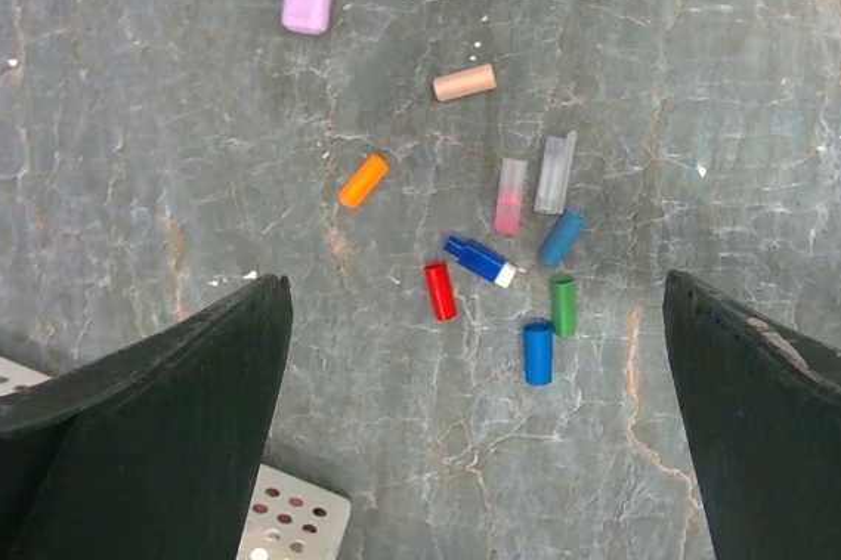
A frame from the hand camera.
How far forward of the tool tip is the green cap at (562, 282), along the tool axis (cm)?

Around 10.5 centimetres

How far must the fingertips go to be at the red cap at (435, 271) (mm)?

Around 197 millimetres

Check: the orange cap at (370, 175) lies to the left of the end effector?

Yes

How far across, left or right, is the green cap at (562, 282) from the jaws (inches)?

1.8 inches right

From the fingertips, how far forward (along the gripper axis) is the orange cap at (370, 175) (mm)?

Around 151 millimetres

